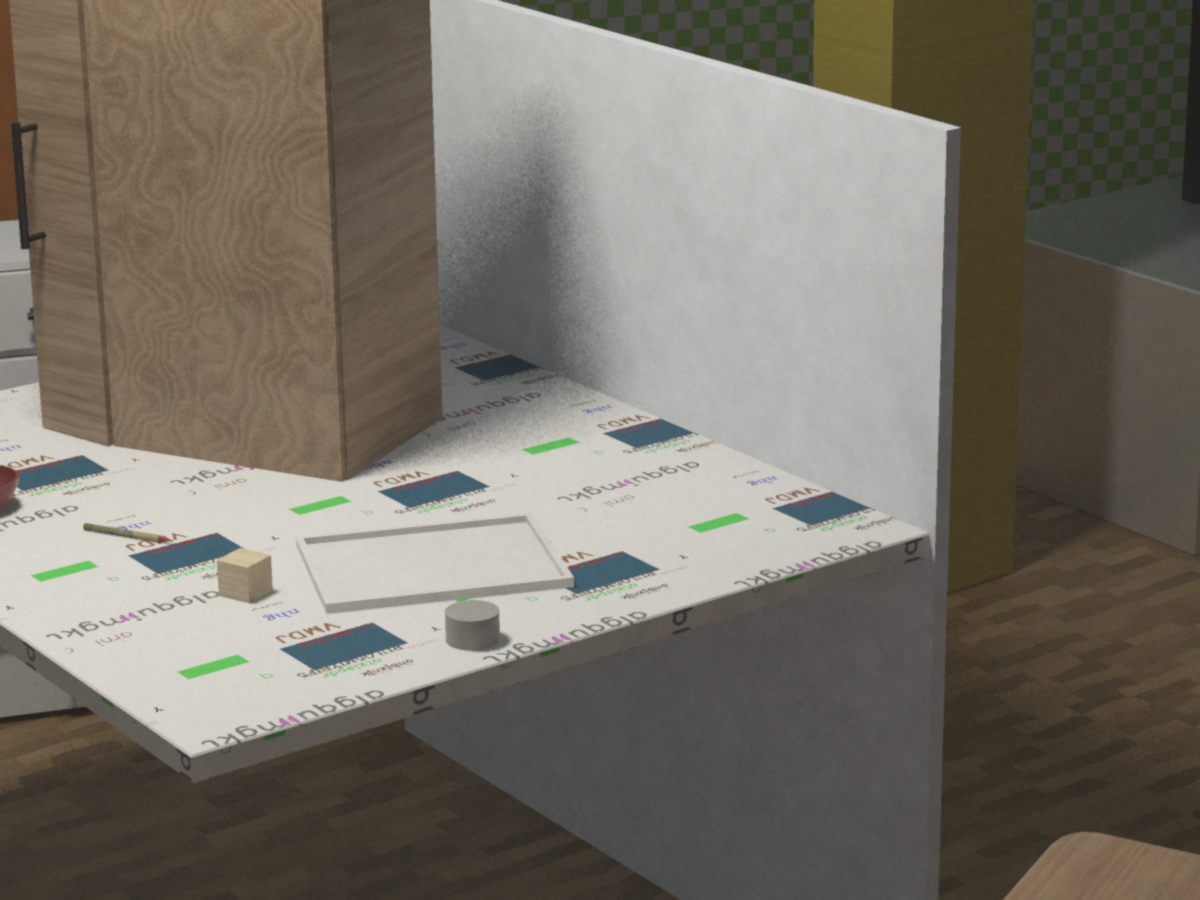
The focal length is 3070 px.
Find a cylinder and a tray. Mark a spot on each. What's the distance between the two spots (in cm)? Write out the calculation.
Cylinder: pixel (472, 625), depth ~ 308.8 cm
Tray: pixel (431, 562), depth ~ 331.5 cm
Difference in the image plane ~ 7.7 cm
Depth difference = 331.5 - 308.8 = 22.7 cm
Distance = sqrt(difference in the image plane**2 + depth difference**2) = sqrt(7.7**2 + 22.7**2) = 24.0 cm
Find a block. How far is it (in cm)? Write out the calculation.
Location: (244, 575)
Edge pixels: (217, 575), (271, 575)
Span in the image = 271 - 217 = 54 px
True span ~ 5.6 cm
Distance = focal length * true span / span in the image = 3070 * 5.6 / 54 = 318.4 cm
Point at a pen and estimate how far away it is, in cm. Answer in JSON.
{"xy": [125, 533], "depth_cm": 340.0}
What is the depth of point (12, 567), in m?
3.323
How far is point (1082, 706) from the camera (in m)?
4.493
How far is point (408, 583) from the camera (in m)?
3.259
